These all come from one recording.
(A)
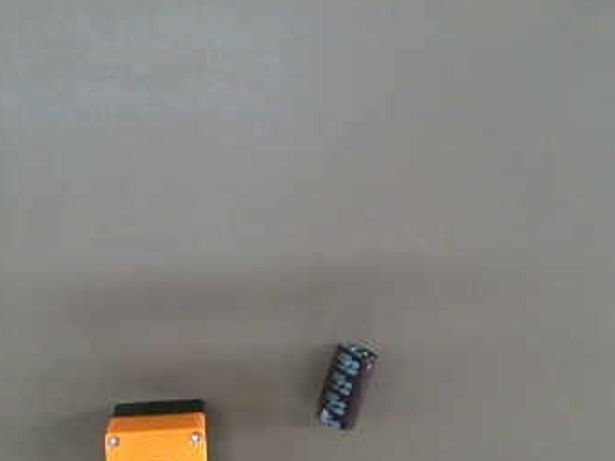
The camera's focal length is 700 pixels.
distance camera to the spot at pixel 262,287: 55.0 cm
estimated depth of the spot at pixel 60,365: 53.0 cm
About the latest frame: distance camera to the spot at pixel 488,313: 58.2 cm
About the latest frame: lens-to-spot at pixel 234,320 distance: 54.9 cm
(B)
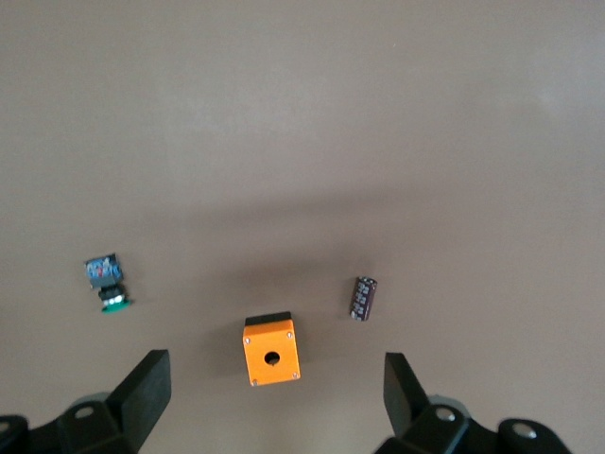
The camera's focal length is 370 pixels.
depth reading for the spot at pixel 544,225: 58.5 cm
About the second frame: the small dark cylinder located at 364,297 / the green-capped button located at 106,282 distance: 36.7 cm
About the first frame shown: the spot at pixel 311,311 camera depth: 55.8 cm
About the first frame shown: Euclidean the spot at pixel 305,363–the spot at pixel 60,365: 19.4 cm
